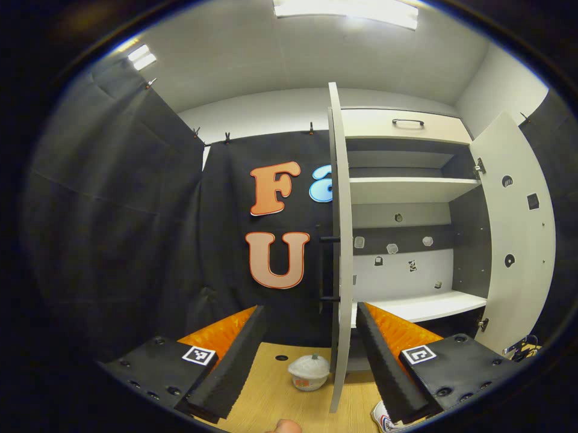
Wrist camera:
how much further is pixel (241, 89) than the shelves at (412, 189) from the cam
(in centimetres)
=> 131.5 centimeters.
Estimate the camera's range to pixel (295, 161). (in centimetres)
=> 97.5 centimeters.
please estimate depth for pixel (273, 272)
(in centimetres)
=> 89.8 centimeters.
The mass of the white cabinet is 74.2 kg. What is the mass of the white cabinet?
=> The mass of the white cabinet is 74.2 kg.
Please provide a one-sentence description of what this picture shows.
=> A fisheye view past two dark and orange gripper fingers shows an open white cabinet with mostly empty shelves, beside black drapes decorated with large colourful letters.
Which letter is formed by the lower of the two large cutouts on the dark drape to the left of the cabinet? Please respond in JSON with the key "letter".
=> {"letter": "U"}
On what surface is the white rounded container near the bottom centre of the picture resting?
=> On the light wood-coloured floor.
